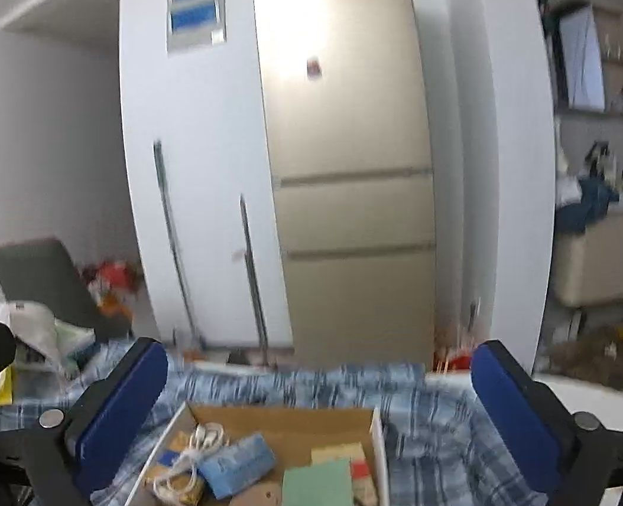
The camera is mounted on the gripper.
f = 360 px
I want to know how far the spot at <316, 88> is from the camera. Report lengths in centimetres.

105.7 cm

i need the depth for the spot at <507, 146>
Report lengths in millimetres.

1094 mm

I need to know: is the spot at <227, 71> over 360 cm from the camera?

no

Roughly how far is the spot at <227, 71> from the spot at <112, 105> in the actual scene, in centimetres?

235.2 cm

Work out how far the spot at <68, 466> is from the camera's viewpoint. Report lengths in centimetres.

5.5 cm

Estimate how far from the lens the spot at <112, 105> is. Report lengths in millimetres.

3096 mm

